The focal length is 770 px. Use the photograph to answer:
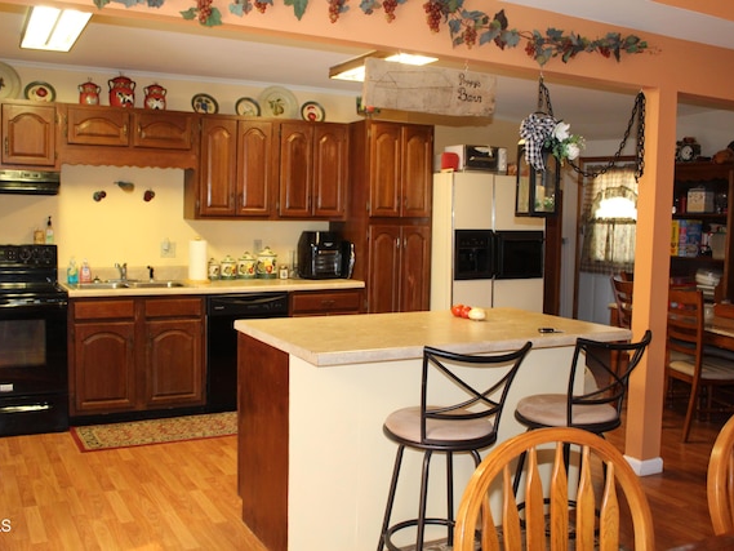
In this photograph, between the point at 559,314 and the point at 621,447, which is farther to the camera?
the point at 559,314

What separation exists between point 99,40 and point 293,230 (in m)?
2.22

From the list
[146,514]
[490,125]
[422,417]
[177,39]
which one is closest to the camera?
[422,417]

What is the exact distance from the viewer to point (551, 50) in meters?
3.77

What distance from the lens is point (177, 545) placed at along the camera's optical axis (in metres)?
3.31

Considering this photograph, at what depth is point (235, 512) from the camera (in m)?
3.68

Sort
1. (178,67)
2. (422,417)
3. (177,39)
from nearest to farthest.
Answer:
(422,417) → (177,39) → (178,67)

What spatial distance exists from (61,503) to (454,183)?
142 inches

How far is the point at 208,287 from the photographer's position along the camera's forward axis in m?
5.37

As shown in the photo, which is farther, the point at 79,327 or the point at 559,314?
the point at 559,314

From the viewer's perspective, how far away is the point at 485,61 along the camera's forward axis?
364cm

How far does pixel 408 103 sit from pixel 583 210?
551 centimetres

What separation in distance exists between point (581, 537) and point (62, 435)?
4.08m

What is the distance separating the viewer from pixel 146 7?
9.25 feet

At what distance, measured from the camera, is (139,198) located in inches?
225

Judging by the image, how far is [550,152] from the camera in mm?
3608

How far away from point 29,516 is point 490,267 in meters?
3.83

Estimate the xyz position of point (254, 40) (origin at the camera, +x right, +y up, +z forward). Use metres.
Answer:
(-0.66, 1.38, 4.54)

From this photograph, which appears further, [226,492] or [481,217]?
[481,217]

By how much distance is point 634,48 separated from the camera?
404 centimetres

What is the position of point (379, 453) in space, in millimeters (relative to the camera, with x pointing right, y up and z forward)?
(53, -730, 3173)

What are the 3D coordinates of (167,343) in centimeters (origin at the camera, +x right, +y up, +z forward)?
(-137, -47, 527)

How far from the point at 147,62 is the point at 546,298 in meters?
4.44
